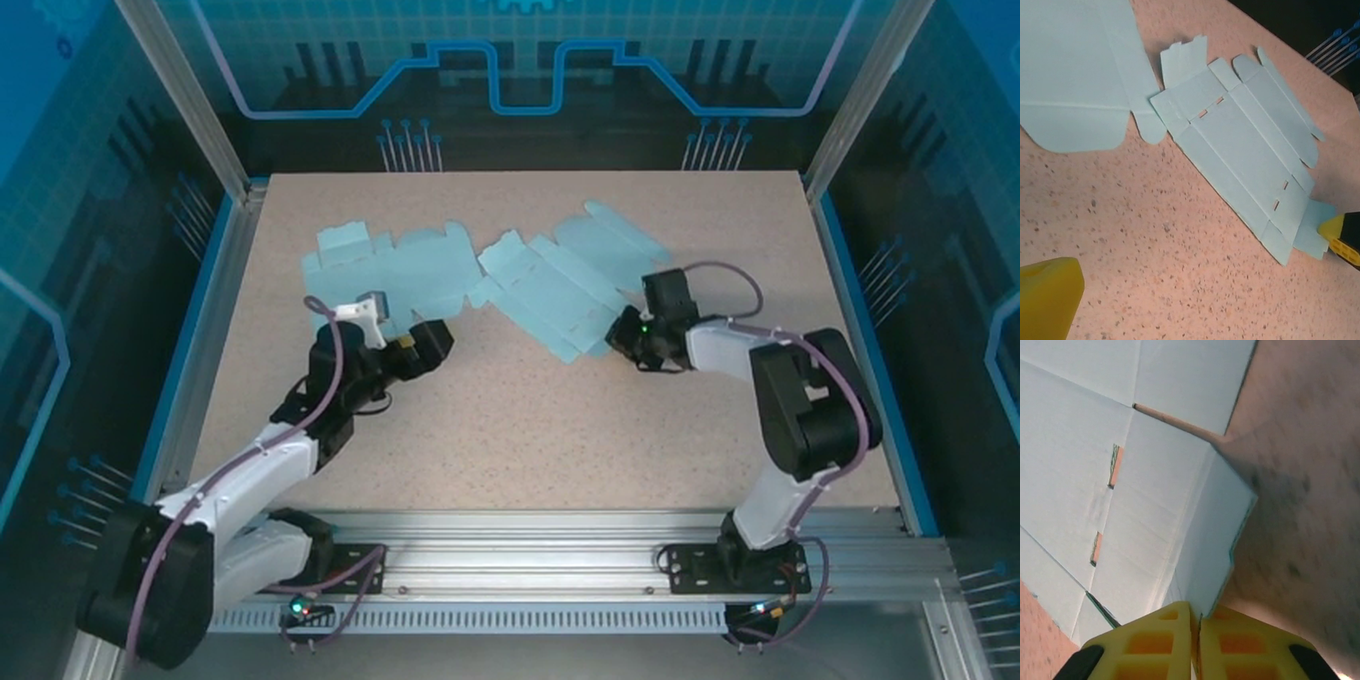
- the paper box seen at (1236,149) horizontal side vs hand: Right
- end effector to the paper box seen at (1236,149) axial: 26.6 centimetres
